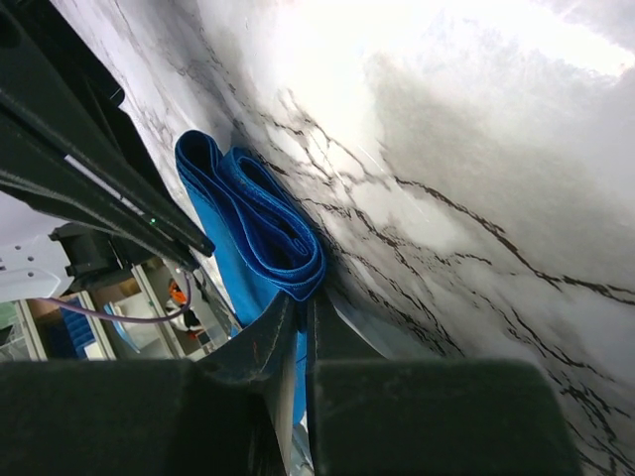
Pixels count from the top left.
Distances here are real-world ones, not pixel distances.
Q: distance from point (261,297) to point (532,250)? Answer in a sentence.
A: The segment joining point (261,297) and point (532,250) has a length of 15 cm.
Q: Between point (145,279) and point (75,329), what's the distance? Answer in a sentence.
A: A string stretched from point (145,279) to point (75,329) would measure 45 cm.
Q: I need to know which is nearer the camera, point (532,250) or point (261,297). Answer in a sentence.
A: When point (532,250) and point (261,297) are compared by distance to the camera, the closer is point (532,250).
Q: Of the two, point (145,279) and point (163,444), which is closest to the camera? Answer in a sentence.
A: The nearer to the camera, of point (145,279) and point (163,444), is point (163,444).
Q: Let me know whether point (169,176) is farther from the camera than 23 cm. (Y/N)
A: Y
Q: Is it the case that point (75,329) is closer to the camera than point (449,384)? (Y/N)
A: N
Q: dist point (169,176) to point (163,444)? Answer in a sentence.
A: Taking depth into account, point (169,176) and point (163,444) are 35 cm apart.
